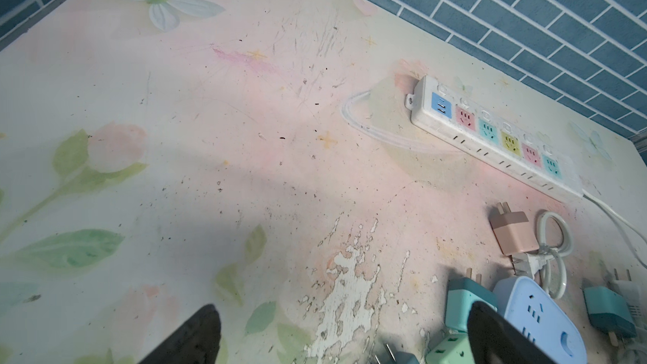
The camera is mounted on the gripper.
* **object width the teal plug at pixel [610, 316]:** 51 mm
